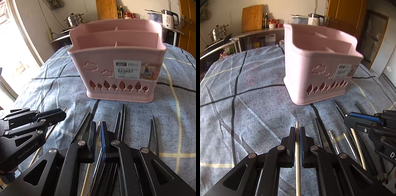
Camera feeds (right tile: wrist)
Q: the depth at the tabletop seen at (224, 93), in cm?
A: 18.3 centimetres.
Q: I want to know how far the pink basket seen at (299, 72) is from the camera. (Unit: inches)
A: 5.3 inches.
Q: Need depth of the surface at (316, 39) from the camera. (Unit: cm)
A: 13.5 centimetres.
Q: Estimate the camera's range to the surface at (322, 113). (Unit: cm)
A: 17.2 centimetres.
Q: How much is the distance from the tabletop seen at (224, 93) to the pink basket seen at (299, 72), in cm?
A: 19.9 centimetres.
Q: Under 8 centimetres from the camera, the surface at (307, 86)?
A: No.
